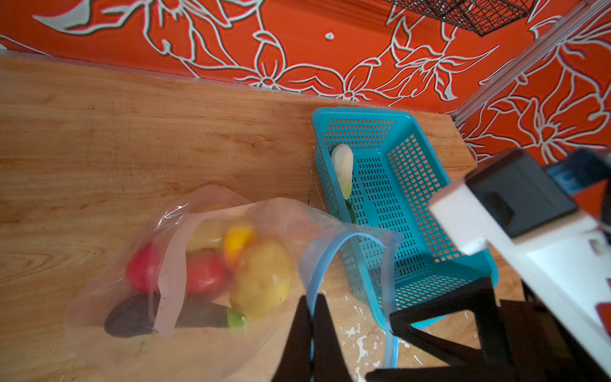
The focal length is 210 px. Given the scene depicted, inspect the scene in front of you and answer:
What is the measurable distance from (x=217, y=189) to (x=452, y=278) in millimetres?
447

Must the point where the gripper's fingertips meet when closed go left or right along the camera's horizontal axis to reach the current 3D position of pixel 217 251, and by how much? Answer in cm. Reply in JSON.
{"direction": "left", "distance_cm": 12.4}

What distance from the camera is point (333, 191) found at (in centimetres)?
33.9

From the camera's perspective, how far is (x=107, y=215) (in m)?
0.312

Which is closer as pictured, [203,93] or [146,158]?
[146,158]

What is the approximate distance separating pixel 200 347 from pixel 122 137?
13.31 inches

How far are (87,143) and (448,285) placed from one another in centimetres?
63.4

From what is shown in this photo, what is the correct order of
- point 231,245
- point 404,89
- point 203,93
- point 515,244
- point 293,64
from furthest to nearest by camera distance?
1. point 404,89
2. point 293,64
3. point 203,93
4. point 231,245
5. point 515,244

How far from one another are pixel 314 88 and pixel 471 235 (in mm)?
552

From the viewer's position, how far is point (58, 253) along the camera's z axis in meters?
0.278

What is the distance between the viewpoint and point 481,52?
585 mm

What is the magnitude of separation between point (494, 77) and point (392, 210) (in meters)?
0.569

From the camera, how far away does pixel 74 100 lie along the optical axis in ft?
1.207

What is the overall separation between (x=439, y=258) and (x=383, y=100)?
17.72 inches

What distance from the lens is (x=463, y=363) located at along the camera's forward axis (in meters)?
0.153

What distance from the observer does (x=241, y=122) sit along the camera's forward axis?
460 millimetres

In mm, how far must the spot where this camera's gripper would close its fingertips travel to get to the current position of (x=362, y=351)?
328

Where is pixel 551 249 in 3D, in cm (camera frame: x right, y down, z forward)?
(9.9, 2.5, 8.7)

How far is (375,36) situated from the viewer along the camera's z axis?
495 millimetres

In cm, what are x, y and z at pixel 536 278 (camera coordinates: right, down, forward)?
(9.6, 3.8, 9.0)

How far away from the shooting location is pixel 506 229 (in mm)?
94

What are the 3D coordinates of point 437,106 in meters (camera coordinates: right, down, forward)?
(0.441, -0.249, 0.742)

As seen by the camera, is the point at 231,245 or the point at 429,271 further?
the point at 429,271

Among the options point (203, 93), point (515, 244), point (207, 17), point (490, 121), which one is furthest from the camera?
point (490, 121)

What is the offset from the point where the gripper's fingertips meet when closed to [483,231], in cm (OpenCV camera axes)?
(8.2, -3.0, 0.6)

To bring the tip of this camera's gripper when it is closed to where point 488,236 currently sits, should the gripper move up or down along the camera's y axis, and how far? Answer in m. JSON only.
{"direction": "up", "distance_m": 0.028}

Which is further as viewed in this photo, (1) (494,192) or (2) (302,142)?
(2) (302,142)
